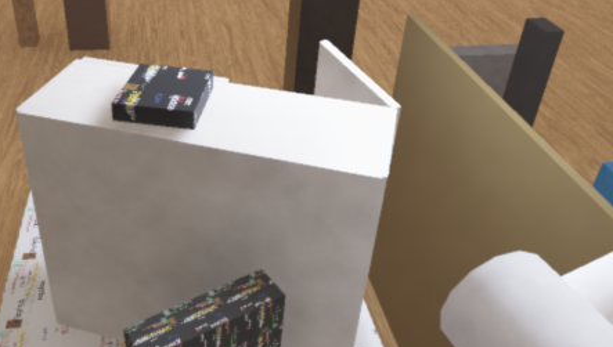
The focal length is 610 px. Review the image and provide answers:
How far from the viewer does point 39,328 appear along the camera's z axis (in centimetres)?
104.4

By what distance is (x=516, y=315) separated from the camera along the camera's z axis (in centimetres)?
50.9

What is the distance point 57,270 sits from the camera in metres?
0.976

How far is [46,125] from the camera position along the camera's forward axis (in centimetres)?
81.0

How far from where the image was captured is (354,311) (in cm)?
89.2

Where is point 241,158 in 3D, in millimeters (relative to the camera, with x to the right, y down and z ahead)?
(-84, -19, 780)

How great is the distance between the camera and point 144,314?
3.255 ft

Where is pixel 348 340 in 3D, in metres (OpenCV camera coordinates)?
(0.058, 0.246, 0.928)

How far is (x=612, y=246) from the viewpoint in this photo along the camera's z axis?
1.048m

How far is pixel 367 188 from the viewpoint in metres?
0.770

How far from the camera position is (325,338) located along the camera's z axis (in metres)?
0.935
